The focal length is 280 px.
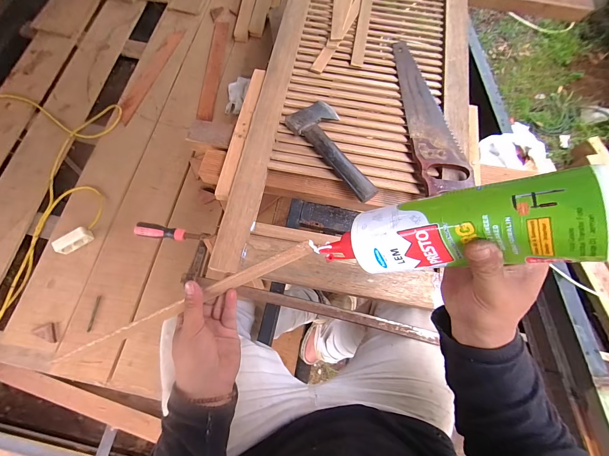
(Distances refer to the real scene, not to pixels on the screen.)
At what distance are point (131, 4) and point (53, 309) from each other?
1.458 m

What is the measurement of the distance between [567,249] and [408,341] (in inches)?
15.20

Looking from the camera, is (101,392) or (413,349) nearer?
(413,349)

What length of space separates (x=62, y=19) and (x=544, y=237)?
2028 mm

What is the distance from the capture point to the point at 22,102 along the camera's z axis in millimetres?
1167

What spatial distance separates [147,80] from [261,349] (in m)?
1.301

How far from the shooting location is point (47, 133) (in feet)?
3.631

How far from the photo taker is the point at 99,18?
1353 millimetres

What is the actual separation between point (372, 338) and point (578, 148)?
2.290 meters

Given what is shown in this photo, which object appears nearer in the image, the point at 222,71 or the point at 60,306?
the point at 60,306

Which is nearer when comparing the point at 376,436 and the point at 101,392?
the point at 376,436

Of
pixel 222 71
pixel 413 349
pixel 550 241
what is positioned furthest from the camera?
pixel 222 71

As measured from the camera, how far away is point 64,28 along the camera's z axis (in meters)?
1.323

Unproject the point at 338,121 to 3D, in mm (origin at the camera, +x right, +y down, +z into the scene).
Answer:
(79, -250, 652)

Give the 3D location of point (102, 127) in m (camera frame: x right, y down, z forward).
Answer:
(-0.845, -0.420, 1.160)

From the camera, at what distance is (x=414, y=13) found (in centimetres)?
77.9

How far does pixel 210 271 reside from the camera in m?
0.530

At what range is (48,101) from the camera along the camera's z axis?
1185 millimetres

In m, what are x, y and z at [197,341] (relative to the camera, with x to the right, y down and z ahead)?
(-0.121, 0.128, 0.312)

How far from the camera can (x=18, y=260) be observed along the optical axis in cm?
97.2

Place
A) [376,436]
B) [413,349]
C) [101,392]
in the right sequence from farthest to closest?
1. [101,392]
2. [413,349]
3. [376,436]

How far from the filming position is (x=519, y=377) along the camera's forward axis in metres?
0.269

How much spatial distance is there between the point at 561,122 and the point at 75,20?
10.011 ft
